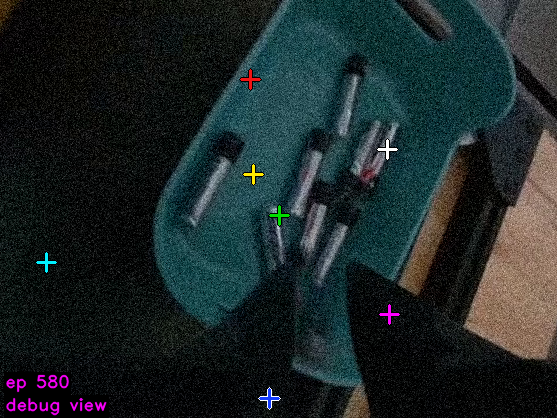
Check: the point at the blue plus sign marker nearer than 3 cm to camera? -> no
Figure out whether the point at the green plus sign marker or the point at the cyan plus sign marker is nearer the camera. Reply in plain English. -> The point at the cyan plus sign marker is nearer the lens.
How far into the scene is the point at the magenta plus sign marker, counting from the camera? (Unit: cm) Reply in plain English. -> Approximately 7 cm.
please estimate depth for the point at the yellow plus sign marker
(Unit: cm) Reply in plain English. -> It's about 18 cm away.
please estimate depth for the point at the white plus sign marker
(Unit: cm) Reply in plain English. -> That's 20 cm.
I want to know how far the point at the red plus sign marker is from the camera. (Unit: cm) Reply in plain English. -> Around 17 cm.
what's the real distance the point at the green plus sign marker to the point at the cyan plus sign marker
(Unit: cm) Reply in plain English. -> 10 cm
